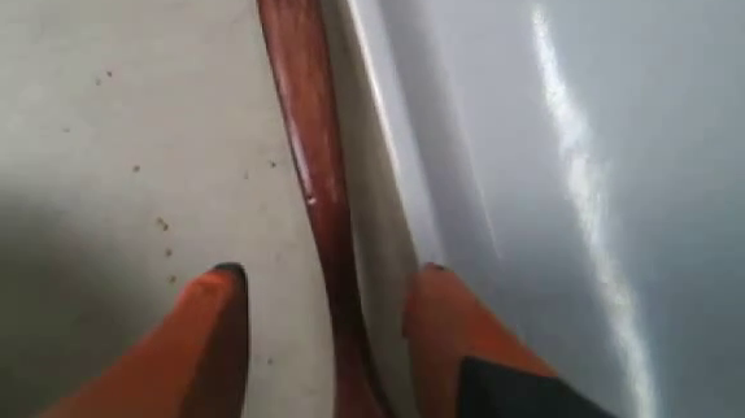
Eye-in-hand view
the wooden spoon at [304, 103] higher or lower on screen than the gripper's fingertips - higher
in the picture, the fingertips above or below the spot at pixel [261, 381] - above
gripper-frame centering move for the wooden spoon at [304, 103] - left by 0.7 centimeters, then up by 2.8 centimeters
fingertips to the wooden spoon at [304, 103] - 4.9 centimeters
